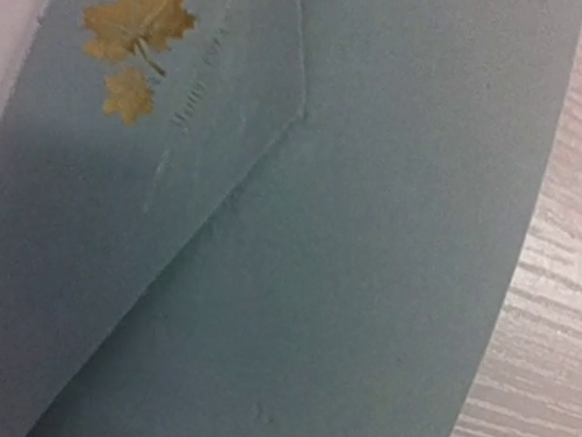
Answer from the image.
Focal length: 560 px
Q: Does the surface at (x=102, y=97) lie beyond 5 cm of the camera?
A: yes
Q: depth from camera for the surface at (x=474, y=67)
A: 10.8 cm
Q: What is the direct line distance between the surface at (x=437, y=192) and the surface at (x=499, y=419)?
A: 4.9 cm
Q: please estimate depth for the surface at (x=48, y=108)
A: 10.8 cm
